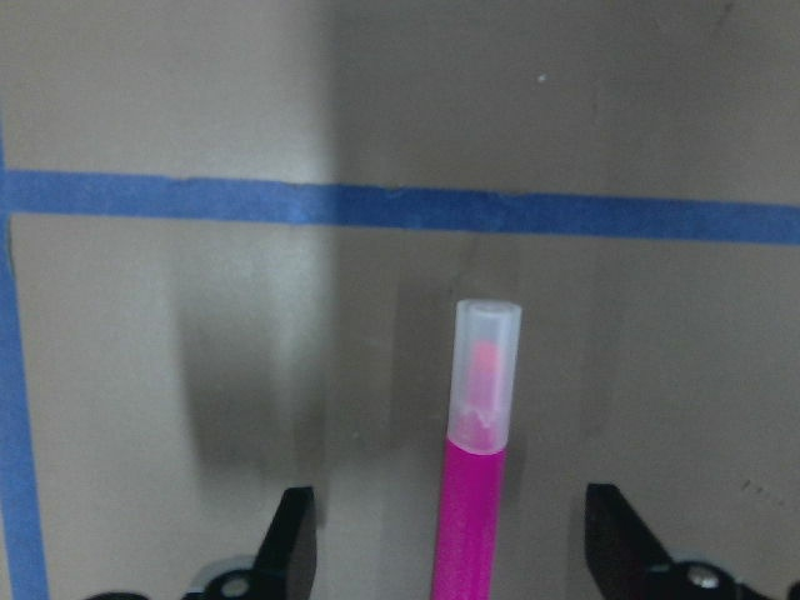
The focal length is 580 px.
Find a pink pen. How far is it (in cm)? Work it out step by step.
Position in the image: (488, 324)
Endpoints: (445, 448), (504, 453)
Size in the image = √((504 - 445)² + (453 - 448)²) = 59 px
Actual size ≈ 1.5 cm
Distance from the camera = focal length × actual size / size in the image = 580 × 1.5 / 59 = 14.7 cm
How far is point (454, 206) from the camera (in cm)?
14.2
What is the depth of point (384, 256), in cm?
14.4
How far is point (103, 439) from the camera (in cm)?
15.2
